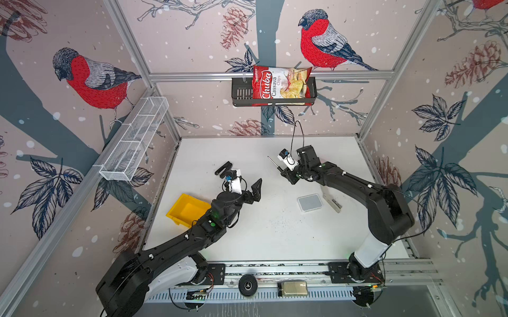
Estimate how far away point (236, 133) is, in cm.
125.7
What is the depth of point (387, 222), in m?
0.469
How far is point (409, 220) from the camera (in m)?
0.488
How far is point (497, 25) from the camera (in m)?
0.535
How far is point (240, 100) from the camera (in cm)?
94.2
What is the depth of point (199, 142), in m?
1.229
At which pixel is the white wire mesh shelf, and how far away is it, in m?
(119, 163), 0.710 m
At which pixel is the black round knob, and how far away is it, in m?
(248, 283), 0.630 m
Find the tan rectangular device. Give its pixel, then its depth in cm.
(295, 287), 68.6 cm
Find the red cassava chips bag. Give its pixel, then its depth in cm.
(268, 82), 89.0 cm
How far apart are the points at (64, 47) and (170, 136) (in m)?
0.666
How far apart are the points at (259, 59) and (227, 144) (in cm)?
55.6
